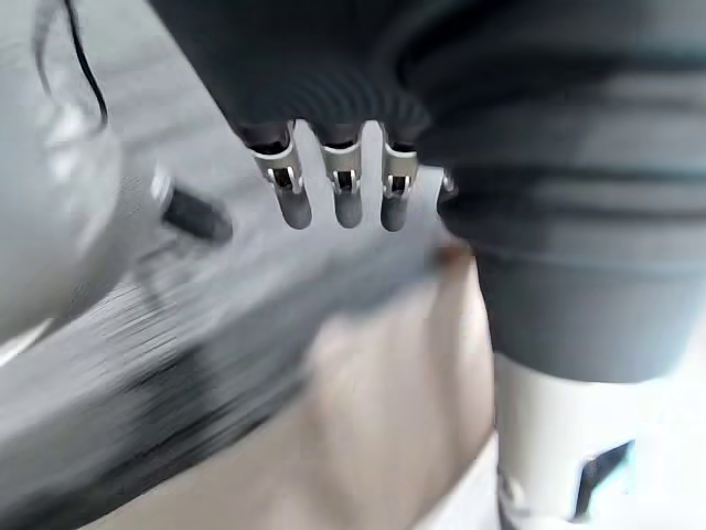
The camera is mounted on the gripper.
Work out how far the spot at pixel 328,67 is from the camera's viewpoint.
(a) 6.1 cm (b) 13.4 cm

a

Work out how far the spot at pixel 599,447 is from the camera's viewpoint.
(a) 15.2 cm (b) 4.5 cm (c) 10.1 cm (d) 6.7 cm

d

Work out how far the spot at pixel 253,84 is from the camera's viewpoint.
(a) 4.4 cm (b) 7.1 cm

b

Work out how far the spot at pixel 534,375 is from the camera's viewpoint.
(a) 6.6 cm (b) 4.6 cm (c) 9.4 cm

a

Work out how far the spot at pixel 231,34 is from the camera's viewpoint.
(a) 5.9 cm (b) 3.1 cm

a

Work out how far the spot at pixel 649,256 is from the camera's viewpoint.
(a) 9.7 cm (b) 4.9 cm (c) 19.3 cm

b

